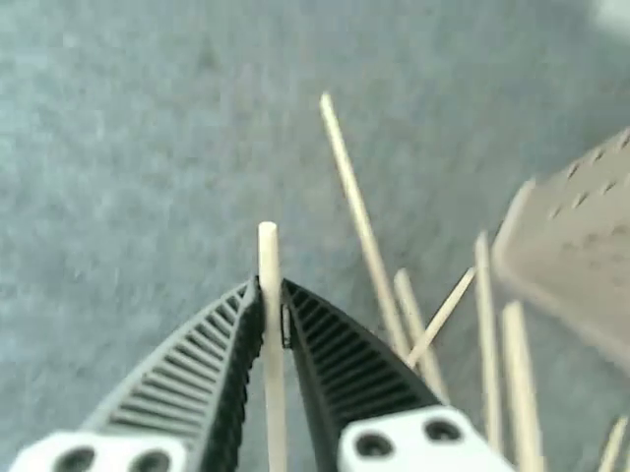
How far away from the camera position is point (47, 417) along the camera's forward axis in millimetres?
202

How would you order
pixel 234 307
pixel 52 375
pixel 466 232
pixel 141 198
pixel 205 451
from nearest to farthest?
pixel 205 451, pixel 234 307, pixel 52 375, pixel 141 198, pixel 466 232

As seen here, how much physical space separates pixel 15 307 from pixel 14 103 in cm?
11.4

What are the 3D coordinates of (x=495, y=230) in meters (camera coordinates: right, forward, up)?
(0.115, 0.282, 0.004)

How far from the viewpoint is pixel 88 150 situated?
245 millimetres

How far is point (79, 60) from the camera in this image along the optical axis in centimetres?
26.0

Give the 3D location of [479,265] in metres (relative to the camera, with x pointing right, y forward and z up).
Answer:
(0.101, 0.272, -0.017)

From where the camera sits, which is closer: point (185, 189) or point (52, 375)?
point (52, 375)

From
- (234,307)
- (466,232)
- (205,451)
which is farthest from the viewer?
(466,232)

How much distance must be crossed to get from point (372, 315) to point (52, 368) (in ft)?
0.529

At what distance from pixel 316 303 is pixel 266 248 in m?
0.023

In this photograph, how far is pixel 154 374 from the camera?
0.300ft

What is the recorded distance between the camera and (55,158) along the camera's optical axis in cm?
24.0

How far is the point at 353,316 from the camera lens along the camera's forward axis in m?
0.246

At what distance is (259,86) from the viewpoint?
277mm

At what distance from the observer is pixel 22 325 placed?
0.212 m

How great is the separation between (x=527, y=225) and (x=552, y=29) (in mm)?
175

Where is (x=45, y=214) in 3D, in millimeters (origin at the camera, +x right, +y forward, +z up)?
(-138, 230, 11)

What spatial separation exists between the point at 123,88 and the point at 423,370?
0.235 metres

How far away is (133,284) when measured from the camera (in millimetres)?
228

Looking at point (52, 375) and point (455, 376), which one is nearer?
point (52, 375)

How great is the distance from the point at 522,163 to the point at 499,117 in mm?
36

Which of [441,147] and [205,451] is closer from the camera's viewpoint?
[205,451]
